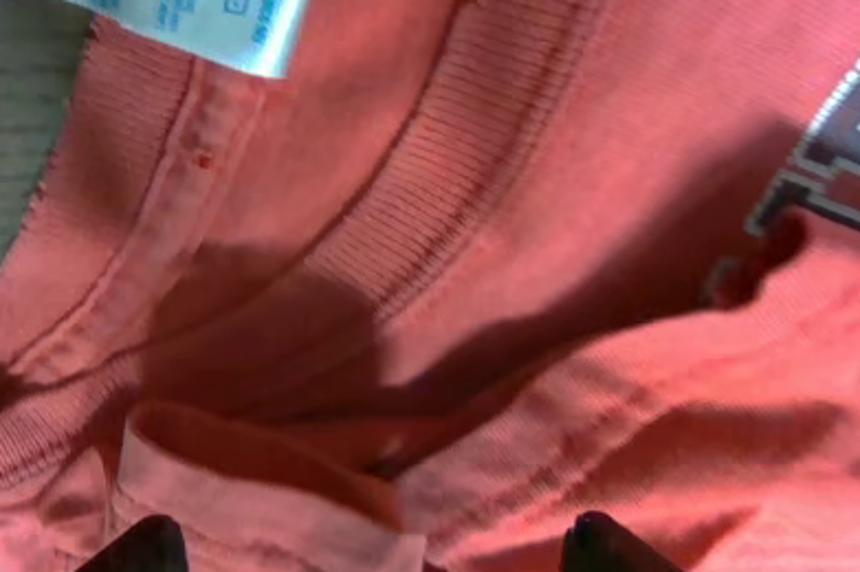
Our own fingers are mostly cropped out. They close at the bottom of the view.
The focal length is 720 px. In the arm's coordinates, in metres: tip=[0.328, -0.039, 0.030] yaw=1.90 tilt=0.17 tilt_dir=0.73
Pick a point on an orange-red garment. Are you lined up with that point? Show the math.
Orange-red garment: at (344, 337)
Spot straight below the gripper: (357, 360)
Error right in the image ≈ -0.002 m
Error up in the image ≈ 0.005 m
Image right, in the arm's axes = (cos(yaw), sin(yaw)) = (cos(1.90), sin(1.90)) = (-0.323, 0.946)
Image up, in the arm's axes = (-sin(yaw), cos(yaw)) = (-0.946, -0.323)
Move = error right * image right + error up * image up = -0.002 * (-0.323, 0.946) + 0.005 * (-0.946, -0.323) = (-0.004, -0.004) m
Goal = tip + move = (0.328, -0.039) + (-0.004, -0.004) = (0.324, -0.043) m
Distance to move = sqrt((-0.004)^2 + (-0.004)^2) = 0.006 m
Lined up (within 0.02 m)? 0.006 < 0.02, so yes
